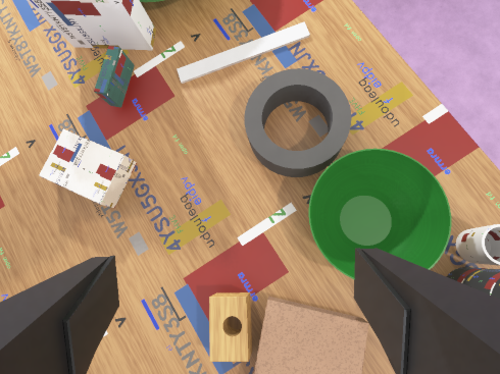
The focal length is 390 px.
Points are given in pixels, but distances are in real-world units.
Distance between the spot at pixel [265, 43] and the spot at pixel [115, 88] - 19.6cm
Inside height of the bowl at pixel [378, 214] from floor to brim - 6.2cm
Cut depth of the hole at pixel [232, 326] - 3.7cm
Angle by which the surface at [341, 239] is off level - 46 degrees
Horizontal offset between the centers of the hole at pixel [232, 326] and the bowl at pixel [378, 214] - 17.9cm
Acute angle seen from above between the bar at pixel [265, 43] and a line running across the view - 19 degrees
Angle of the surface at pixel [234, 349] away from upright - 90 degrees
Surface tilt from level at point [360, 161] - 66 degrees
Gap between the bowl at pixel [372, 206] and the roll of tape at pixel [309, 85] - 1.1cm
